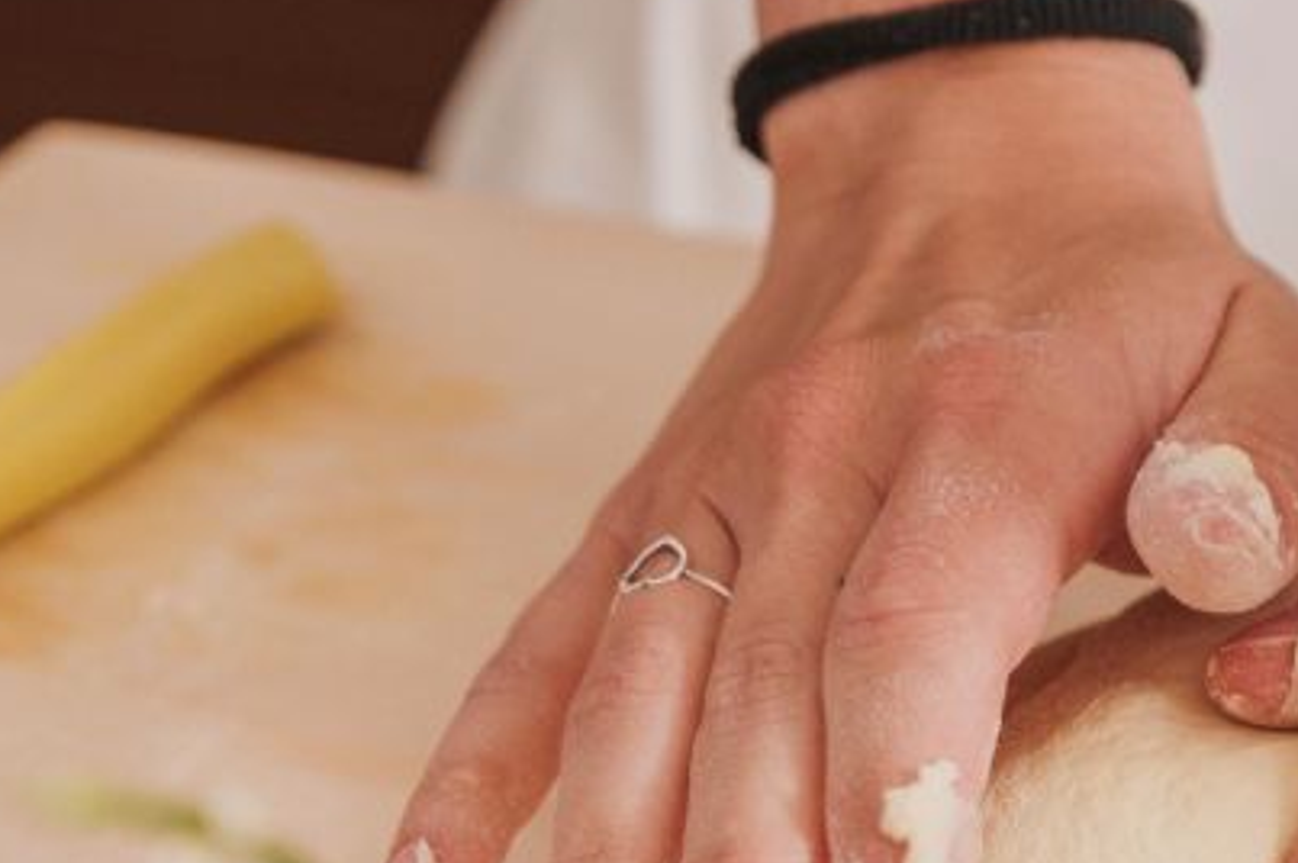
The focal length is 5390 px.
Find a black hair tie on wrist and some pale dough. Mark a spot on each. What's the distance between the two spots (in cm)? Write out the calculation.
Black hair tie on wrist: pixel (961, 30), depth ≈ 72.2 cm
Pale dough: pixel (1109, 822), depth ≈ 62.0 cm
Offset in the image plane ≈ 10.4 cm
Depth offset = 72.2 − 62.0 = 10.2 cm
Distance = √(offset in the image plane² + depth offset²) = √(10.4² + 10.2²) = 14.6 cm
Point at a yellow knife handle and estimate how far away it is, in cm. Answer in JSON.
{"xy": [82, 410], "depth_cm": 73.8}
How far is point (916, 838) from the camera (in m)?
0.60
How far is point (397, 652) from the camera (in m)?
0.71
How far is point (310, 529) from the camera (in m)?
0.73
